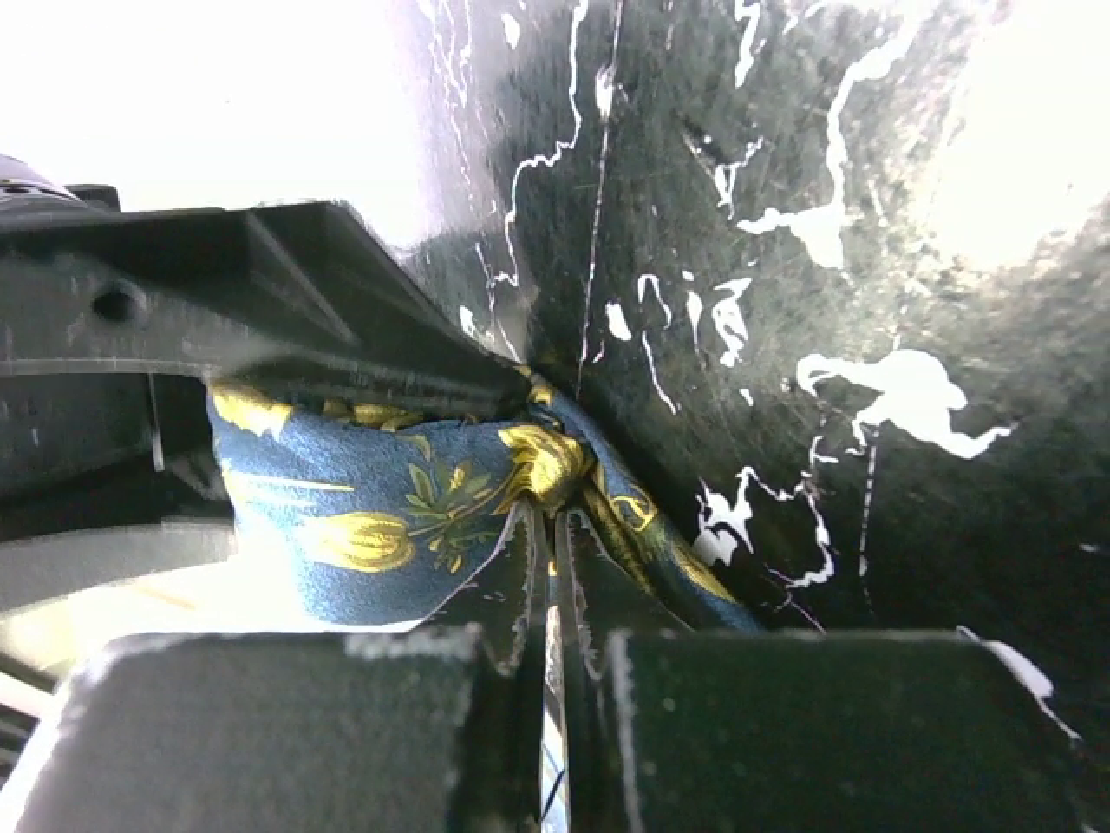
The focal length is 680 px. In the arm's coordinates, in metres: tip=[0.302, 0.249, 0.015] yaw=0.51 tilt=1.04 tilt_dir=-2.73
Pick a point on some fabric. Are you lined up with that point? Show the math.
Fabric: pixel (378, 502)
Where the gripper would land, going straight down: (553, 512)
Error right in the picture ≈ -0.006 m
Error up in the picture ≈ 0.018 m
Picture right, in the arm's axes = (cos(yaw), sin(yaw)) = (cos(0.51), sin(0.51)) = (0.873, 0.488)
Picture up, in the arm's axes = (-sin(yaw), cos(yaw)) = (-0.488, 0.873)
Move = error right · picture right + error up · picture up = -0.006 · (0.873, 0.488) + 0.018 · (-0.488, 0.873) = (-0.014, 0.013) m
Goal = tip + move = (0.302, 0.249) + (-0.014, 0.013) = (0.288, 0.262) m
Distance to move = √((-0.014)² + 0.013²) = 0.019 m
Lined up (within 0.02 m)? 0.019 < 0.02, so yes
